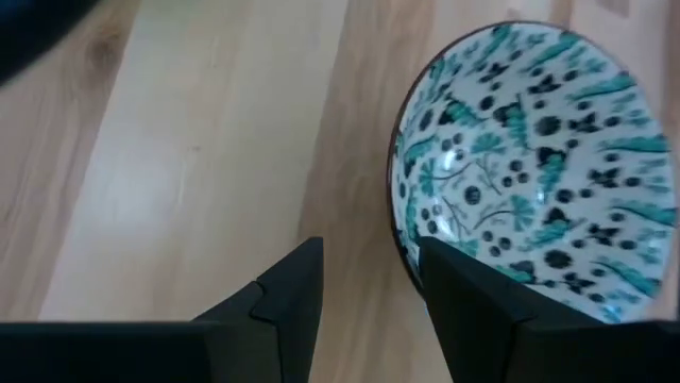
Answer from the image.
Query: How far is it, along the gripper's heading, from the fingertips to the blue-and-white patterned mini bowl at <529, 176>? In centimetres, please. Tell me briefly.
Result: Something like 6.4 cm.
Query: Aligning with the blue-and-white patterned mini bowl at <529, 176>. Lateral correction? Vertical correction? In centimetres, please. Reply in plain English.
Result: 8.1 cm right and 0.7 cm up to line up with the blue-and-white patterned mini bowl at <529, 176>.
